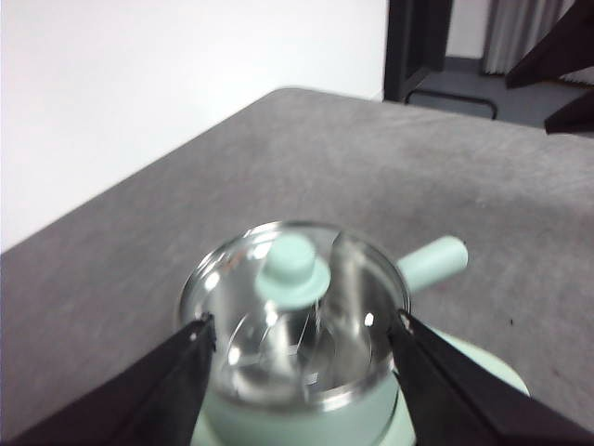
Are the gripper fingertips closer than 20 centimeters to the lid knob? Yes.
